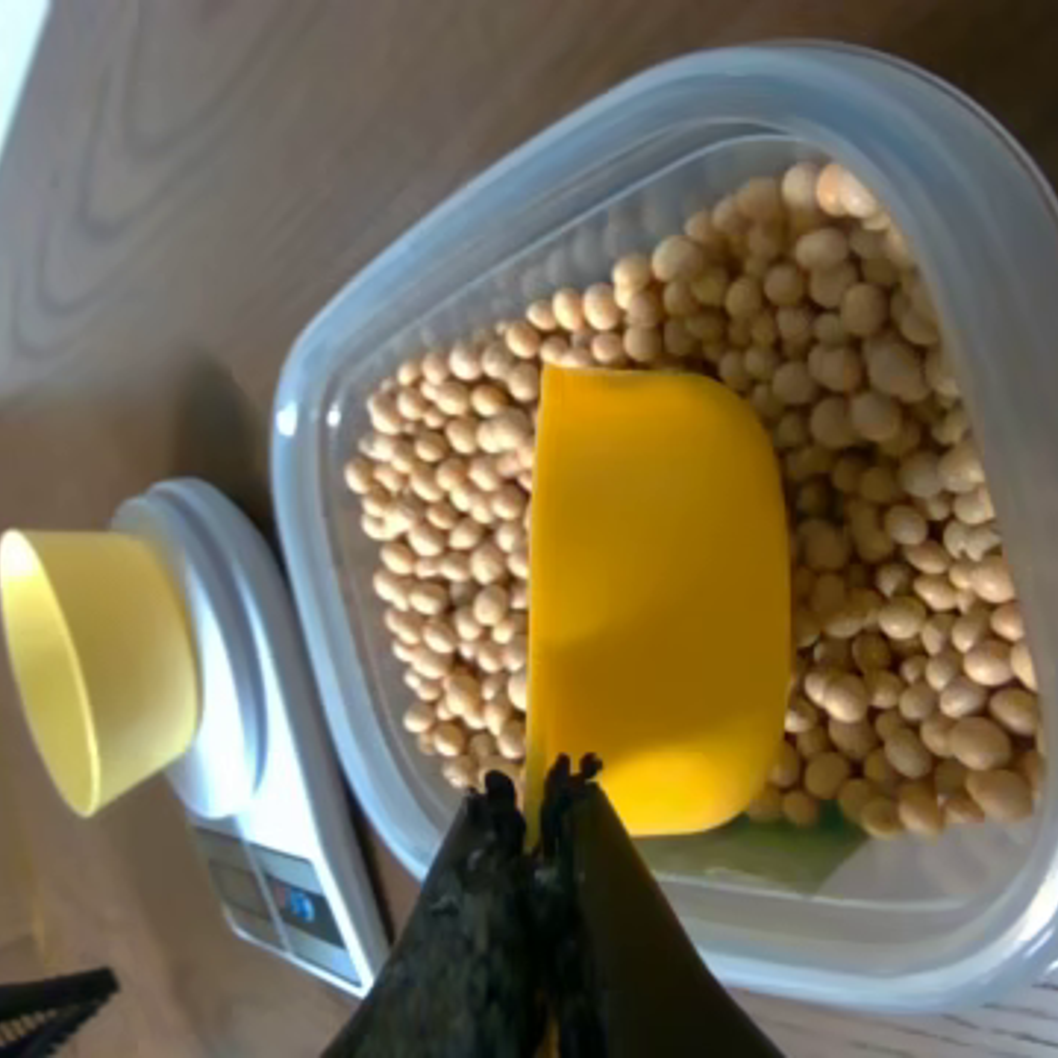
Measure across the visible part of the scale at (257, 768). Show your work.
Real span ≈ 22.0 cm
Edge pixels: (170, 483), (309, 972)
Apparent span = √((309 − 170)² + (972 − 483)²) = 508 px
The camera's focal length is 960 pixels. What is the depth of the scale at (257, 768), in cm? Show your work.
Distance = focal length × real span ÷ apparent span = 960 × 22.0 ÷ 508 = 41.6 cm
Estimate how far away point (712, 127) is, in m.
0.114
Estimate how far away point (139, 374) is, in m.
0.479
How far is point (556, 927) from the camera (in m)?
0.076
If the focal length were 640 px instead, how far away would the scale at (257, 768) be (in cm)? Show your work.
Distance = focal length × real span ÷ apparent span = 640 × 22.0 ÷ 508 = 27.7 cm
